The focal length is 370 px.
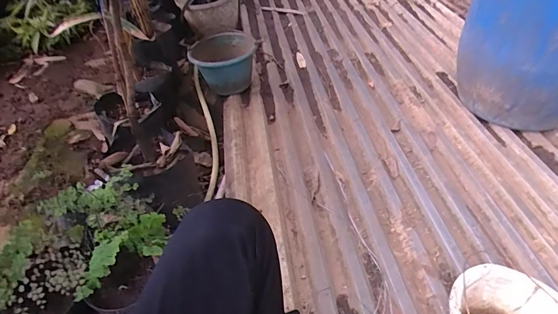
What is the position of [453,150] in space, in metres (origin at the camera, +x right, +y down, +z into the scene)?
(0.542, -0.021, 1.159)

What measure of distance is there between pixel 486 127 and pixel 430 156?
275 millimetres

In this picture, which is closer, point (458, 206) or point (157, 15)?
point (458, 206)

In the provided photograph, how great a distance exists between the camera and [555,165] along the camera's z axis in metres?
1.109

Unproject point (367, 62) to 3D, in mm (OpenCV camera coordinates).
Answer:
(369, -395, 1561)

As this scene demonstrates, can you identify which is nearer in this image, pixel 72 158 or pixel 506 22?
pixel 506 22

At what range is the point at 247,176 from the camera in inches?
42.50

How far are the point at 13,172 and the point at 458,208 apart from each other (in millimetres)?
1284

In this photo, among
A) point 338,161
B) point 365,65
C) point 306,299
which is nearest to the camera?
point 306,299

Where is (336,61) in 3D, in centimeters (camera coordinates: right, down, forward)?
(23.9, -39.9, 156.0)

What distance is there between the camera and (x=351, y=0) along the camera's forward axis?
2049 mm

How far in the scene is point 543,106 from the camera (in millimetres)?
1107

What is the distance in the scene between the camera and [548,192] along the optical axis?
1.039 meters

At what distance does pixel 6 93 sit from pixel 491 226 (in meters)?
1.806

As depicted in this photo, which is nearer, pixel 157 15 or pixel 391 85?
pixel 391 85

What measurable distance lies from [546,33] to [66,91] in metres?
1.594

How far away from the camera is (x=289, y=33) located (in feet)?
5.694

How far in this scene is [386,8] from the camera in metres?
2.040

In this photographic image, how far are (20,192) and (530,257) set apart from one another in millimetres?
1334

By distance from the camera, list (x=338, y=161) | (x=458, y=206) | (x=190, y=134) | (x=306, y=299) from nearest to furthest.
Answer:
(x=306, y=299) → (x=458, y=206) → (x=338, y=161) → (x=190, y=134)

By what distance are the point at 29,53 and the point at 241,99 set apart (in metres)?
1.019

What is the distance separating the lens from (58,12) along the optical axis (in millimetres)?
1904

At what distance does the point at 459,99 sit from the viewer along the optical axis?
1.341 meters
